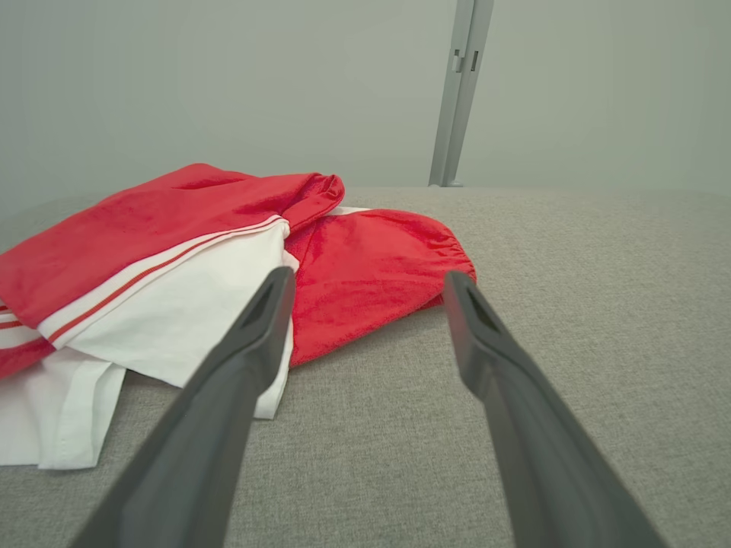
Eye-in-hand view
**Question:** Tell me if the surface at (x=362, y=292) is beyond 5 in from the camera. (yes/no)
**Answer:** yes

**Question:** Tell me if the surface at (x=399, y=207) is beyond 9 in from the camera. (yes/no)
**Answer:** yes

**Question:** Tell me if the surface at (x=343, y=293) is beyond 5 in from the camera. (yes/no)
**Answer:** yes

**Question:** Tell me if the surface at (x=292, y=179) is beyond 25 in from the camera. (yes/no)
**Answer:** no

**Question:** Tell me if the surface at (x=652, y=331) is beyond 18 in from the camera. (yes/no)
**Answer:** no

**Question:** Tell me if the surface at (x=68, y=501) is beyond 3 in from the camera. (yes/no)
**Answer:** yes

